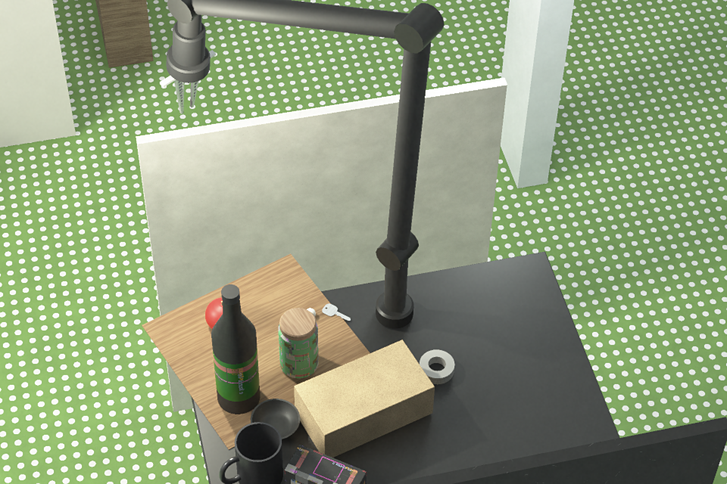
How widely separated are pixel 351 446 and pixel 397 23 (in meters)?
0.778

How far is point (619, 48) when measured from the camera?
182.47 inches

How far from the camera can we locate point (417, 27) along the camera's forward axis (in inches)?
96.00

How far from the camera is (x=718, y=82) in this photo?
4.549 meters

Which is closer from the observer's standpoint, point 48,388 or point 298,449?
point 298,449

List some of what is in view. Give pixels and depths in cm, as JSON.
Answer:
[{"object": "bowl", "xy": [277, 416], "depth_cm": 288.0}]

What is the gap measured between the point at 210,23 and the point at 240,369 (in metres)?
2.082

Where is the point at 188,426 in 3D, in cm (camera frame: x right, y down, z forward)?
(-40.5, 42.6, 379.7)

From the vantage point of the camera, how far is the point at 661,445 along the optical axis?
7.712 ft

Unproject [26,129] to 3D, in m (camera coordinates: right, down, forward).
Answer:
(-0.887, -0.296, 4.326)

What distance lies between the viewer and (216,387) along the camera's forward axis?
2923 mm

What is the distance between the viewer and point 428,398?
2.850m

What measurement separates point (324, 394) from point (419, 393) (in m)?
0.164

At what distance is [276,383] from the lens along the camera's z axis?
2.930 m

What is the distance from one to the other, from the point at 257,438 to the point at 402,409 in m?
0.256

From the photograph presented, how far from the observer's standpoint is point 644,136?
173.74 inches

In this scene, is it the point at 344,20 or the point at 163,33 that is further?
the point at 163,33

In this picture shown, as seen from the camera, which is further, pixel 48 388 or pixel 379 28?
pixel 48 388
